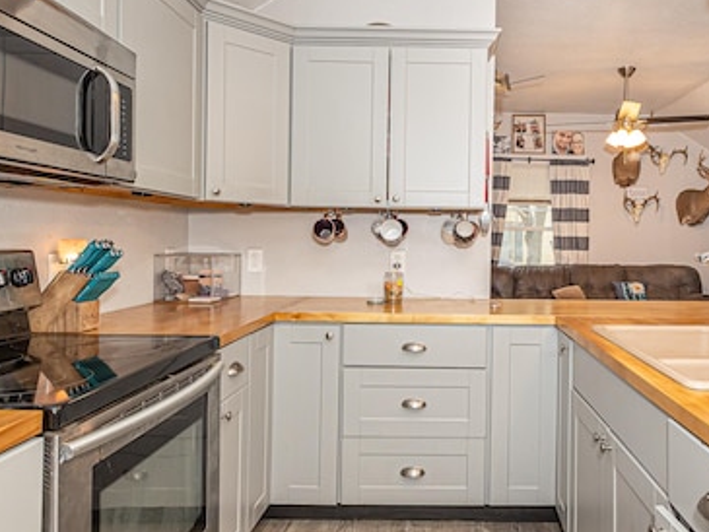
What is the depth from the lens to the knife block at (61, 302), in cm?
177.3
